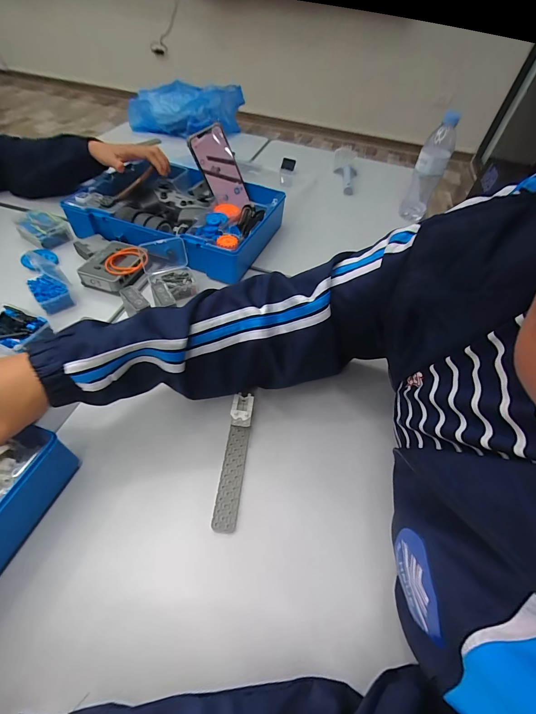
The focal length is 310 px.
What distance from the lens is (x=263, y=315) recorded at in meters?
0.33

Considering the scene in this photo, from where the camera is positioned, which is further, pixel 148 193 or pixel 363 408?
pixel 148 193

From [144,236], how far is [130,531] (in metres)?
0.47

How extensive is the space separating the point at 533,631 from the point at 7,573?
408 mm

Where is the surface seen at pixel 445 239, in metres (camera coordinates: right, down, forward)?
(0.139, -0.092, 0.245)

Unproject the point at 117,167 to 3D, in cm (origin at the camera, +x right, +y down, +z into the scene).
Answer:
(-30.1, -37.8, 62.2)

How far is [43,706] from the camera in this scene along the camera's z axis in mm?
251

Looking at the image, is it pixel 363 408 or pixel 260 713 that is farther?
pixel 363 408

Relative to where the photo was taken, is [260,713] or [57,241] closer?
[260,713]

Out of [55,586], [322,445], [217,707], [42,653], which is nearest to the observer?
[217,707]

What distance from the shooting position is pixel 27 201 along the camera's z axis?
0.71m

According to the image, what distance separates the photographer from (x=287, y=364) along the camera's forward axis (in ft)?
1.18

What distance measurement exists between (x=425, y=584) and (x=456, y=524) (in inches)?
2.10

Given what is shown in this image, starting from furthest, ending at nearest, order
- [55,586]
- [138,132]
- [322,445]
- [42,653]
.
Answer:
[138,132], [322,445], [55,586], [42,653]

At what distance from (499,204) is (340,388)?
0.29 metres

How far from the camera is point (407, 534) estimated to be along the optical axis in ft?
0.78

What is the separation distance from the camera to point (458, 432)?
220 millimetres

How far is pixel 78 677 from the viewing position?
25.9 centimetres

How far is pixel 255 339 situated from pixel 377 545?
0.25 m

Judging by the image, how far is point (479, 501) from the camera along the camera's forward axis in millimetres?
178

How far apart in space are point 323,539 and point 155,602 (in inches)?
6.82

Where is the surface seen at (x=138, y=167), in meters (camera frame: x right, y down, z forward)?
(-0.282, -0.411, 0.677)

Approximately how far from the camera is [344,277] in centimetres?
31.4
